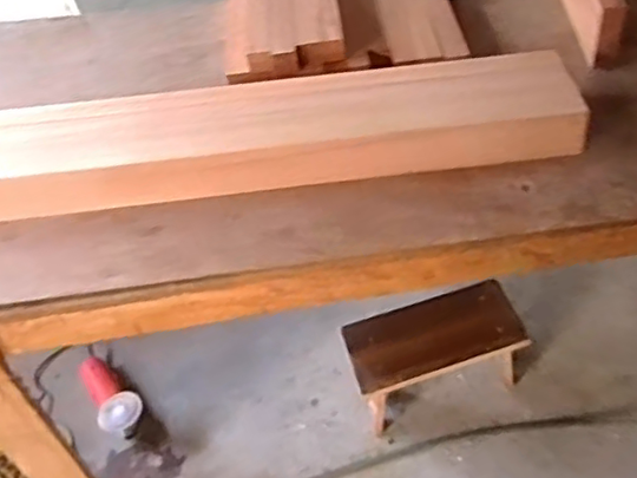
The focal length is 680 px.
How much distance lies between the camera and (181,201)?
3.544 ft

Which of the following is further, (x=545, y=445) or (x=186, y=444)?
(x=186, y=444)

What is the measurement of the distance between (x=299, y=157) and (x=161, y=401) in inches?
34.04

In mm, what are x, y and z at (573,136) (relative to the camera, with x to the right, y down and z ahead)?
(393, -159, 1008)

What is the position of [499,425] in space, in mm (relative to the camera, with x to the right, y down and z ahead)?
(400, 400, 1527)

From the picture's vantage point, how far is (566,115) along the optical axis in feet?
3.270

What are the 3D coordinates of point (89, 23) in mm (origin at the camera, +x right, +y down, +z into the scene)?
(-481, -461, 1438)

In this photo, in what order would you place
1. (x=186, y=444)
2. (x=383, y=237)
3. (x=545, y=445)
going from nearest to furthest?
(x=383, y=237), (x=545, y=445), (x=186, y=444)

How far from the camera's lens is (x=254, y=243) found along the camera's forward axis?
103.5cm

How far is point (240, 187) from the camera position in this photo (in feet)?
3.538

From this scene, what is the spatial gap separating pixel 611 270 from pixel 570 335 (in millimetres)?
188

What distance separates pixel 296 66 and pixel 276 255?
1.268 feet

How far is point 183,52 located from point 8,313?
0.684 m

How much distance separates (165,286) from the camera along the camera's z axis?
3.427 feet

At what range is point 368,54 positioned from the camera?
1.229 m

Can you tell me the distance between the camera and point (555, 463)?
4.783ft

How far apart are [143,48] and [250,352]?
30.42 inches

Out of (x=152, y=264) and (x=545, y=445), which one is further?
(x=545, y=445)

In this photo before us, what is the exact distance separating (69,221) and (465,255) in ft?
2.030

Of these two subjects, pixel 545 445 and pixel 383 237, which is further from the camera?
pixel 545 445

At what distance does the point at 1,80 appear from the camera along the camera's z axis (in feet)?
4.619

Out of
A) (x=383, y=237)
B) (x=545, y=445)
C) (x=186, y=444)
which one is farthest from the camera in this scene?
(x=186, y=444)

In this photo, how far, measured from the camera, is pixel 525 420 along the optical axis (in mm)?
1573
